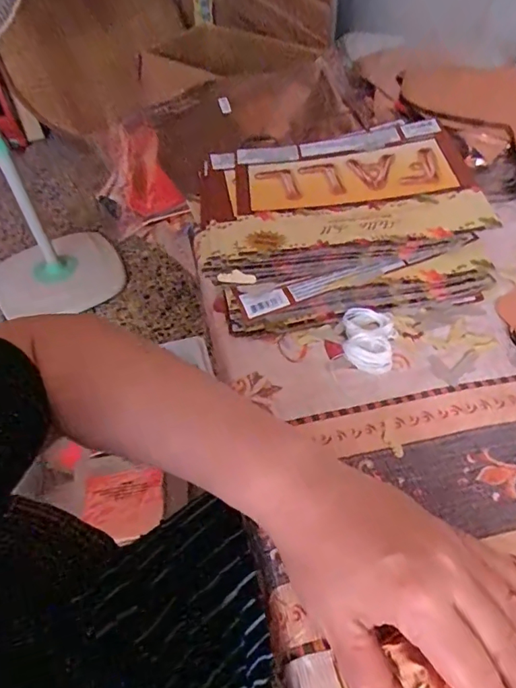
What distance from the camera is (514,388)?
31.9cm

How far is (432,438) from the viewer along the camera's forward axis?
300 mm

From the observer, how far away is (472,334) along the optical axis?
34.8cm

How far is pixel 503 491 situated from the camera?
0.276 metres

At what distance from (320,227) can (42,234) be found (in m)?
1.177

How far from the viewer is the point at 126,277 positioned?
1455mm

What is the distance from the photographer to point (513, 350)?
1.110 feet

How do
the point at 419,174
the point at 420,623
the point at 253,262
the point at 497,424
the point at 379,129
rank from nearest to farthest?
the point at 420,623 < the point at 497,424 < the point at 253,262 < the point at 419,174 < the point at 379,129

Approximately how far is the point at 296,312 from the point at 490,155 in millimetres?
261

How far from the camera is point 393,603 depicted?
8.05 inches

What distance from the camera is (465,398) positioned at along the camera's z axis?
1.039ft

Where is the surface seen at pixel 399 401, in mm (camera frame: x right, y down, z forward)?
(94, 38, 319)

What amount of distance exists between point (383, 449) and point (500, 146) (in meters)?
0.330

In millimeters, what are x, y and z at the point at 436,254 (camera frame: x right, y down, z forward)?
(134, -68, 361)

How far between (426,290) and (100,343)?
23.9cm

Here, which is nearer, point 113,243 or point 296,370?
point 296,370

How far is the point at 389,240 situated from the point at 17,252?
1.383m

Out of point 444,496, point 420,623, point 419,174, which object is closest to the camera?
point 420,623

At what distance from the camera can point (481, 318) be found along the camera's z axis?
35.7cm

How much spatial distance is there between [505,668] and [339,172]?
0.363m

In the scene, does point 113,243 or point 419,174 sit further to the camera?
point 113,243

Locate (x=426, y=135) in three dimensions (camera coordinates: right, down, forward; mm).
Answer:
(153, -189, 434)

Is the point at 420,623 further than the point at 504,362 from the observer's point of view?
No
